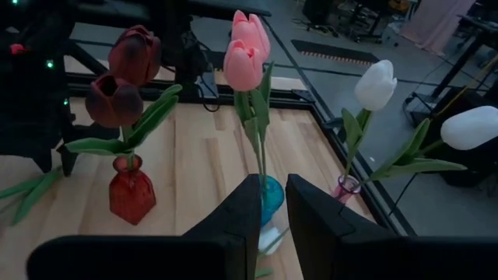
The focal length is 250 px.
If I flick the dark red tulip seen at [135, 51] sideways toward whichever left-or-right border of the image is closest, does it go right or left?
Left
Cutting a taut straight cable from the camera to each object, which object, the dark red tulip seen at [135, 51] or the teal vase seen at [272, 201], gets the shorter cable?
The dark red tulip
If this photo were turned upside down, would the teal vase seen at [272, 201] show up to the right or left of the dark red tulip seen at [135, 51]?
Left
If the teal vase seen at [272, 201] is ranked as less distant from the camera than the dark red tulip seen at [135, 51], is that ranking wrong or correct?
Wrong
